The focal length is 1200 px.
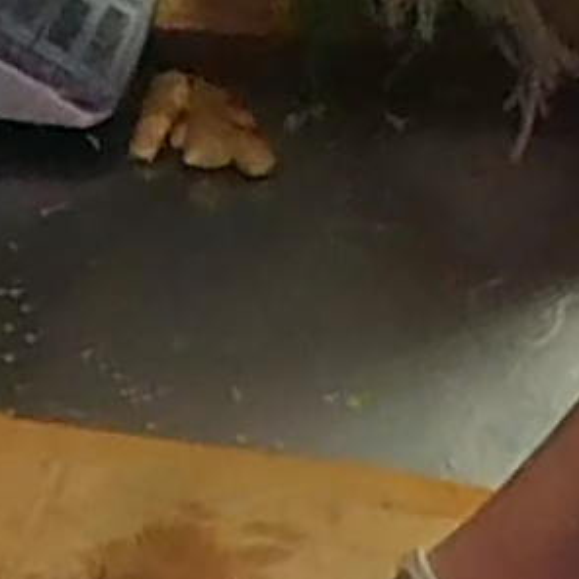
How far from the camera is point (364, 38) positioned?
0.906 metres

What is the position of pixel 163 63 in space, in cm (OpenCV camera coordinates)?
(-9.5, -17.2, 90.0)

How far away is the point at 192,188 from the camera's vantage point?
34.35 inches

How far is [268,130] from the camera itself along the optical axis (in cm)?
88.7

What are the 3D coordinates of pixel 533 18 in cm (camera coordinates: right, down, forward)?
(17.7, -19.9, 88.8)

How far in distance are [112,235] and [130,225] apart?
0.049 ft

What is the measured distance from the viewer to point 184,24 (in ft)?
3.025

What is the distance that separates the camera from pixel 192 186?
872 millimetres

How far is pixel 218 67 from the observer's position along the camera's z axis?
0.907 metres

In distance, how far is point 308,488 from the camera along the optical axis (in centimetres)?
62.7

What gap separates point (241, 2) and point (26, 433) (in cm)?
42.9

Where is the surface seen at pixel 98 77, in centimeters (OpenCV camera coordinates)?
(-14.2, -15.8, 87.9)

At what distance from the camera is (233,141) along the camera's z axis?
0.877 meters

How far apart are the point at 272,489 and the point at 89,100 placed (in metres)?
0.373

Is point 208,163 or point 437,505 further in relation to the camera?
point 208,163

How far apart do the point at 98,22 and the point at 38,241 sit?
6.91 inches

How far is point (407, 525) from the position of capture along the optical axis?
2.026ft

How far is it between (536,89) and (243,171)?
22.9 centimetres

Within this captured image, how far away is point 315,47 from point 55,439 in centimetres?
39.2
